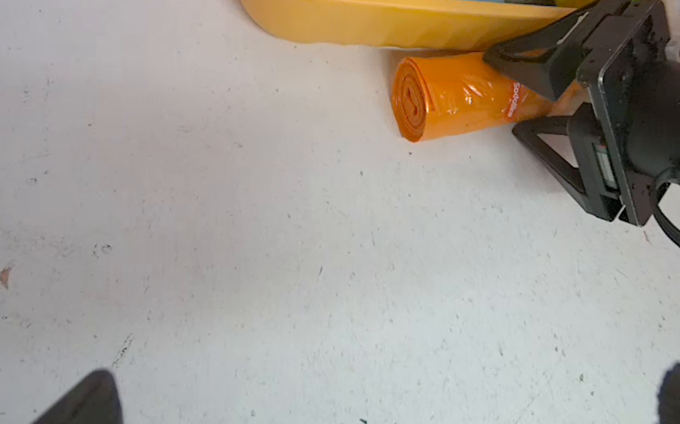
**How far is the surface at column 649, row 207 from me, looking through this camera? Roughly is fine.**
11 in

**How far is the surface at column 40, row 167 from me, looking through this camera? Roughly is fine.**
11 in

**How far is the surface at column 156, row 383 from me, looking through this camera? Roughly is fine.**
10 in

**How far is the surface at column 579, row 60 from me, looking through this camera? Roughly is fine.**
11 in

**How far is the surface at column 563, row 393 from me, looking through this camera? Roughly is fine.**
13 in

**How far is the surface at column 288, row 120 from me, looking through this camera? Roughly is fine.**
12 in

